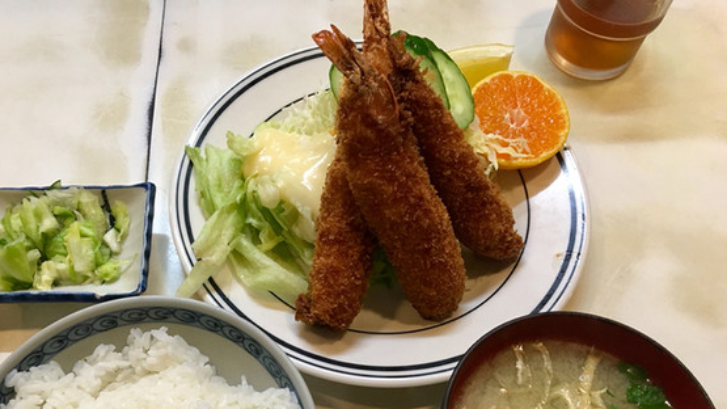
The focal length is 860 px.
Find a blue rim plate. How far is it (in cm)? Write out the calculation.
Pixel: (387, 311)
Endpoints: (174, 189), (563, 303)
Size in pixels = √((563 − 174)² + (303 − 189)²) = 405 px
Real size ≈ 22.4 cm
Distance = focal length × real size ÷ size in pixels = 860 × 22.4 ÷ 405 = 47.6 cm
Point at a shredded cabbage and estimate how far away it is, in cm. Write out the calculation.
Pixel: (263, 201)
Endpoints: (190, 295), (311, 96)
Size in pixels = √((311 − 190)² + (295 − 96)²) = 233 px
Real size ≈ 13.6 cm
Distance = focal length × real size ÷ size in pixels = 860 × 13.6 ÷ 233 = 50.2 cm
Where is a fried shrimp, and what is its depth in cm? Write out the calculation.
Pixel: (394, 184)
Endpoints: (332, 26), (447, 315)
Size in pixels = √((447 − 332)² + (315 − 26)²) = 311 px
Real size ≈ 16.1 cm
Distance = focal length × real size ÷ size in pixels = 860 × 16.1 ÷ 311 = 44.5 cm
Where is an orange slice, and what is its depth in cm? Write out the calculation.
Pixel: (521, 117)
Endpoints: (490, 75), (550, 156)
Size in pixels = √((550 − 490)² + (156 − 75)²) = 101 px
Real size ≈ 6.2 cm
Distance = focal length × real size ÷ size in pixels = 860 × 6.2 ÷ 101 = 52.8 cm
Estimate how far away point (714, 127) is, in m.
0.57
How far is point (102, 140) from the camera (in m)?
0.57
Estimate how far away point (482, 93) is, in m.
0.53
